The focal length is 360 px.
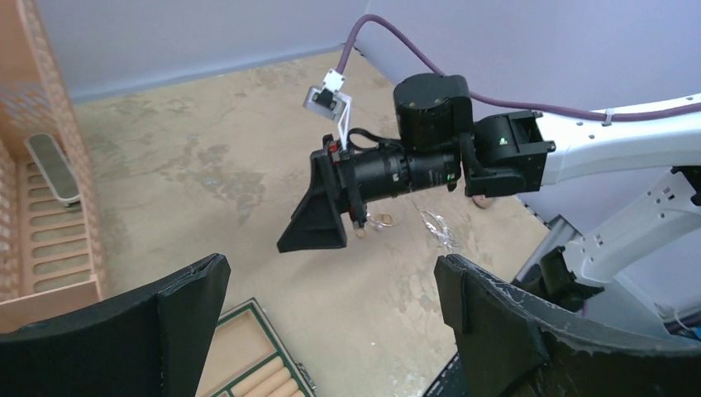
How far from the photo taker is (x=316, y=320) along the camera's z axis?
0.51 metres

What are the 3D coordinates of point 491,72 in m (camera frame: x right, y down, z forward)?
(0.312, -0.298, 0.813)

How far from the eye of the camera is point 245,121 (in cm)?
69.1

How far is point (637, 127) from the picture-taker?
0.33 metres

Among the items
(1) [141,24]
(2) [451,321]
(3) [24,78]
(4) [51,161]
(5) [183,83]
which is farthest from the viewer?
(5) [183,83]

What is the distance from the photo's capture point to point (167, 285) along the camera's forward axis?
4.02 inches

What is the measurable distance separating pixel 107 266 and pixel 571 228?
2.995 feet

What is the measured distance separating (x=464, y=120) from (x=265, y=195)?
0.38 m

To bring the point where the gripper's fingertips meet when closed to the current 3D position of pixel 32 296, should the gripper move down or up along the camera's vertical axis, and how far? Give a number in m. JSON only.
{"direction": "down", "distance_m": 0.066}

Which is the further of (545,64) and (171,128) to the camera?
(545,64)

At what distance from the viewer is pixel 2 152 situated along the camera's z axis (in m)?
0.45

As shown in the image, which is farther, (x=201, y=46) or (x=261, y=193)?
(x=201, y=46)

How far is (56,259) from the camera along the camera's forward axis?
439mm

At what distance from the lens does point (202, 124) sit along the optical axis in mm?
650

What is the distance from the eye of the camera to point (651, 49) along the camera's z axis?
1.993 ft

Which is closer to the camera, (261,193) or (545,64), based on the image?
(261,193)

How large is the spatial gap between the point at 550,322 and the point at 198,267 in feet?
0.35

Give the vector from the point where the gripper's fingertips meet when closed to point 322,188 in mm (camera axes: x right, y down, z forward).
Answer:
(-25, -38, 204)

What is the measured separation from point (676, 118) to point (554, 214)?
571mm

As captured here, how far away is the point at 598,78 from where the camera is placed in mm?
676

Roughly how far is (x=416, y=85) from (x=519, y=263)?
0.53 metres

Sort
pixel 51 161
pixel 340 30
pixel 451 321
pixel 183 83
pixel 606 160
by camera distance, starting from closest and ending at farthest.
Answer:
pixel 451 321 < pixel 606 160 < pixel 51 161 < pixel 183 83 < pixel 340 30

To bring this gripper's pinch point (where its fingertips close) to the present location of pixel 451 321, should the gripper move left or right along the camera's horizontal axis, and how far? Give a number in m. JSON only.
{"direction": "right", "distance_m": 0.045}

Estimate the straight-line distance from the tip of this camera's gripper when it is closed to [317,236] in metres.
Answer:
0.23

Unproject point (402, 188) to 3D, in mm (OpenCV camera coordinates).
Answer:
(49, -14, 379)

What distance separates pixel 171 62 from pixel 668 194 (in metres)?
0.81

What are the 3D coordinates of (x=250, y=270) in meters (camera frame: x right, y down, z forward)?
(-0.154, 0.101, 0.521)
